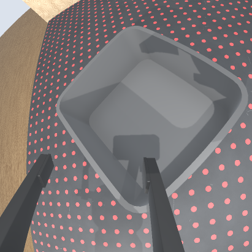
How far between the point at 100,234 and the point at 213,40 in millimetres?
420

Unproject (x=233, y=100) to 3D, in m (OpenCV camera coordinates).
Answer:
(0.138, -0.033, 0.182)

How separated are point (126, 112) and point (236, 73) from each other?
0.21 meters

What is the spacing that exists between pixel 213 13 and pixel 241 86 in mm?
258

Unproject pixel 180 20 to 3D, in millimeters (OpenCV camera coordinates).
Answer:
(126, -238, 311)

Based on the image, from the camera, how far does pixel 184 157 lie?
0.23m

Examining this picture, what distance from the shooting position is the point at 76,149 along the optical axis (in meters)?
0.32

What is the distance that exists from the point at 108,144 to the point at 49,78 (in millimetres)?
284

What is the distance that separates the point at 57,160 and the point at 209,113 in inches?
12.04

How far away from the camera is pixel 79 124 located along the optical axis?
10.65 inches

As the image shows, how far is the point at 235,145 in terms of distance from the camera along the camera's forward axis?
210 millimetres

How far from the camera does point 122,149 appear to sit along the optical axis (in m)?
0.28

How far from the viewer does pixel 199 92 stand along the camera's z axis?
0.25 metres

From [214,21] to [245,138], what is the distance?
255mm

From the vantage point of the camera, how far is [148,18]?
13.70 inches

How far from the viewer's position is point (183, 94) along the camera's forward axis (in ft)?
0.86

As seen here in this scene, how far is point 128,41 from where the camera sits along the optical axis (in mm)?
260

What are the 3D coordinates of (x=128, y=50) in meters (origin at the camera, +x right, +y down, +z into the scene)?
(0.005, -0.133, 0.275)
